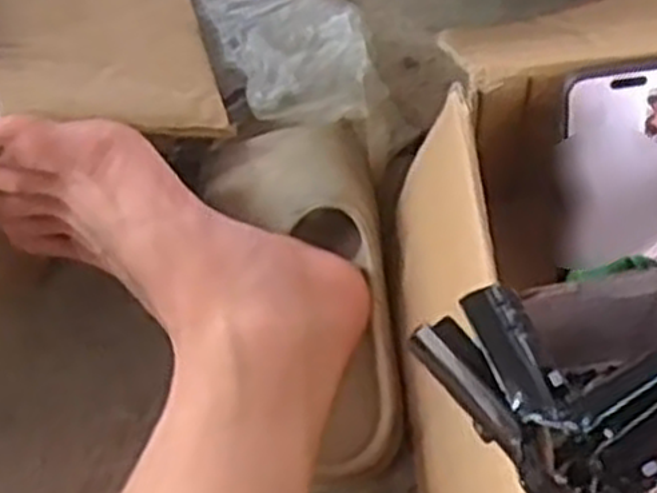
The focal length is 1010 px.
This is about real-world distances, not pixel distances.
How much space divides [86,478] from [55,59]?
0.24 m

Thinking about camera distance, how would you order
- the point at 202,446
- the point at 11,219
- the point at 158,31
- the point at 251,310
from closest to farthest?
the point at 202,446, the point at 251,310, the point at 11,219, the point at 158,31

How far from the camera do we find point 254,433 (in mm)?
454

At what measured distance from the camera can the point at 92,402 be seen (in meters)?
0.62

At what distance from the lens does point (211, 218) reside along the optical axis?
526 millimetres

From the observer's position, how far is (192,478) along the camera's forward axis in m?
0.43

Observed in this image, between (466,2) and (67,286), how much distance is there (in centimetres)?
35.6

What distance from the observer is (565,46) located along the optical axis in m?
0.56

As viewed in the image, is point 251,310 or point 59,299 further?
point 59,299

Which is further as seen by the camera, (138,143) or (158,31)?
(158,31)

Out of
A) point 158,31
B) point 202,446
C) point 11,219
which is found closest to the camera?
point 202,446

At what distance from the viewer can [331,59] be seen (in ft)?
2.07

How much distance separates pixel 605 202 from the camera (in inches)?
22.32

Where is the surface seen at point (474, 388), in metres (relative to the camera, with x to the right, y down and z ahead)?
(0.049, 0.048, 0.339)

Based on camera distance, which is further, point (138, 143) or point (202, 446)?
point (138, 143)

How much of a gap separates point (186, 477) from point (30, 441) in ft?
0.66

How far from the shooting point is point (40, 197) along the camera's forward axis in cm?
53.4

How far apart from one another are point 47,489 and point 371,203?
254 mm

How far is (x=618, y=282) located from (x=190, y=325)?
0.22 meters

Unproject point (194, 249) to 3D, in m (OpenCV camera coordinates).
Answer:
(-0.067, 0.001, 0.503)

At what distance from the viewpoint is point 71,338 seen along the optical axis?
25.17 inches

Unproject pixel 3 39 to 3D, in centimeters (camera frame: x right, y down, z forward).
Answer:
(-18.2, -11.6, 57.3)
